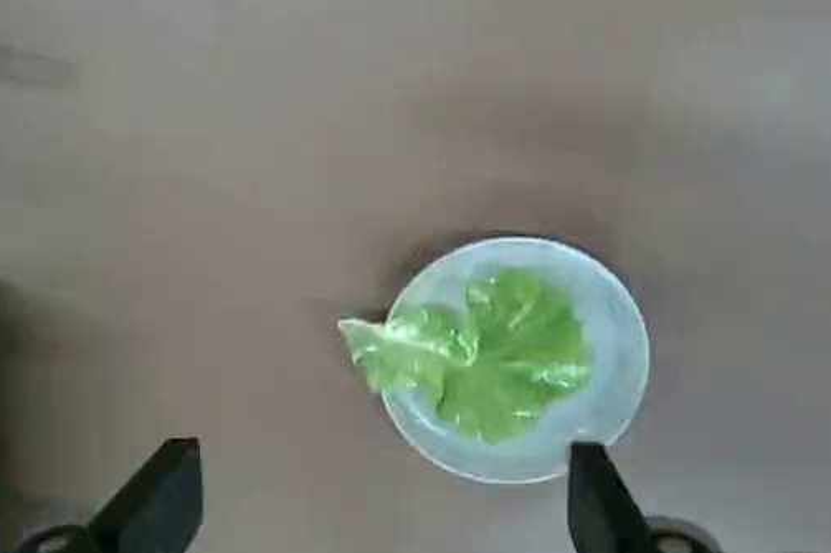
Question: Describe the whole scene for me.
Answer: The camera looks down at a plain brownish-grey surface with a pale round plate on it. A green lettuce leaf lies on the plate, with one end sticking out over the rim. Two dark gripper fingers show at the bottom of the view, and the image is rather blurry.

Question: Work out how far left or right the lettuce seen at (474, 349) is from the claw.
Answer: 4 centimetres right

Question: Determine how far the end effector tips are from the plate seen at (613, 352).
Answer: 32 centimetres

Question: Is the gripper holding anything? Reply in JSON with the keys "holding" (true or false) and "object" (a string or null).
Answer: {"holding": false, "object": null}

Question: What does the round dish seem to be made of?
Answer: It looks like pale, slightly translucent plastic, though the blurry image makes it hard to be certain.

